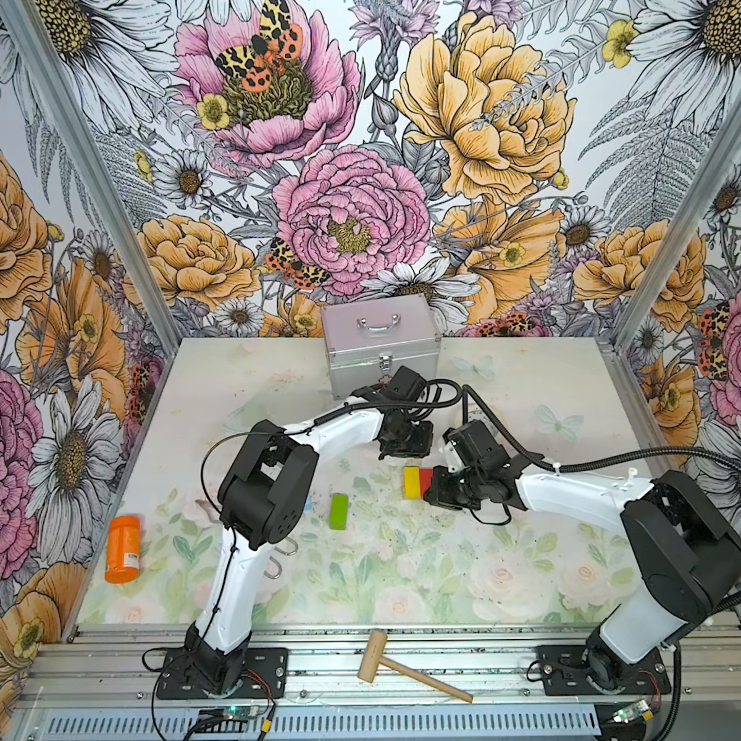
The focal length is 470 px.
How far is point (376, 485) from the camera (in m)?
0.97
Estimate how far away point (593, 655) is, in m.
0.67
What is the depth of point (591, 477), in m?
0.58
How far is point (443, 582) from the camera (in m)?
0.85
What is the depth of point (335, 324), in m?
1.04
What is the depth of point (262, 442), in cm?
57.4
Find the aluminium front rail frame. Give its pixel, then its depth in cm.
(438, 677), 76.3 cm
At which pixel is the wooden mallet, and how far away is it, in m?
(373, 660), 0.751 m
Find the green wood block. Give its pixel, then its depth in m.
(340, 506), 0.939 m
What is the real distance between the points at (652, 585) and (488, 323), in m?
0.83
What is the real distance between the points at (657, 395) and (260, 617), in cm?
101.4
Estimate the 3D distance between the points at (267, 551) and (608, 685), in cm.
53.8
